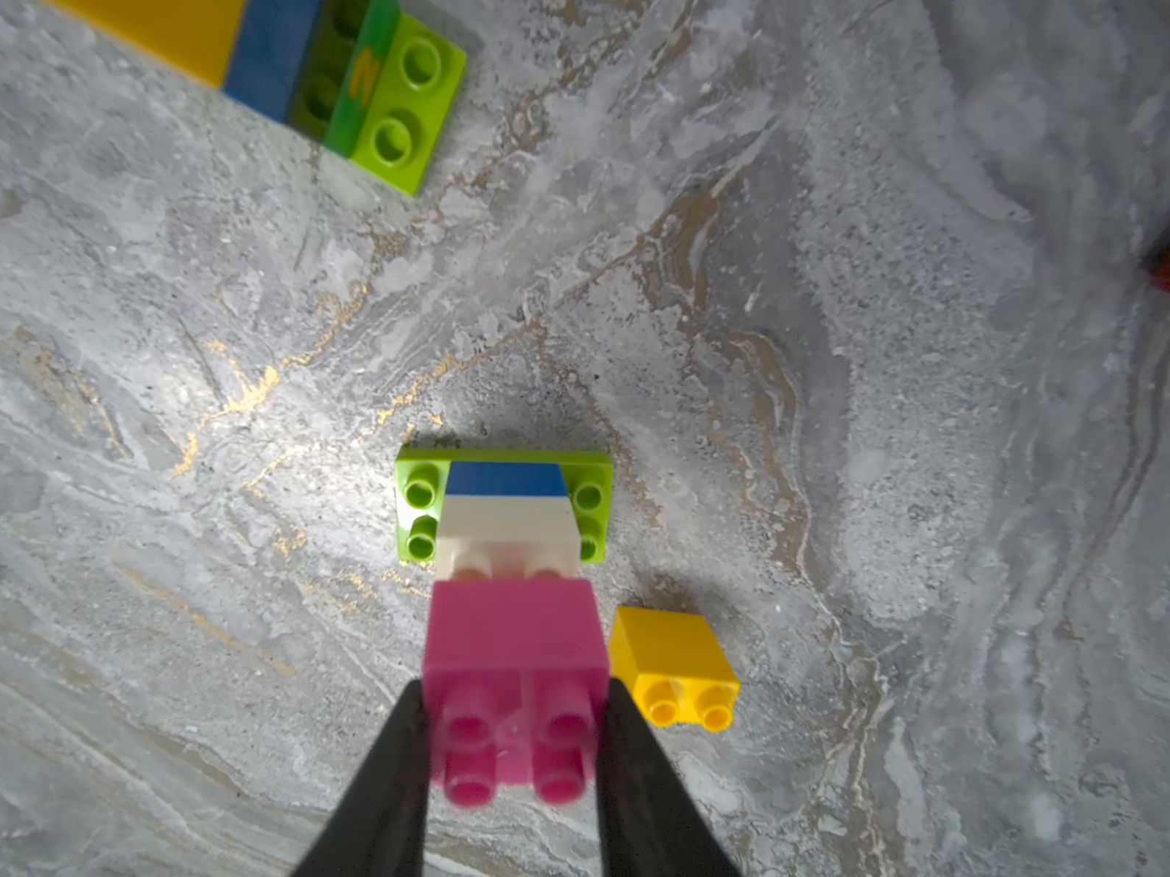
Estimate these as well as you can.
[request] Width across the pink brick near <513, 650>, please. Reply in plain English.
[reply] Width-wise, the pink brick near <513, 650> comes in at 0.031 meters.
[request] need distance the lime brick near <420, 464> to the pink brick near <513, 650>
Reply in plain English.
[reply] In the real scene, the lime brick near <420, 464> and the pink brick near <513, 650> are separated by 0.070 meters, point to point.
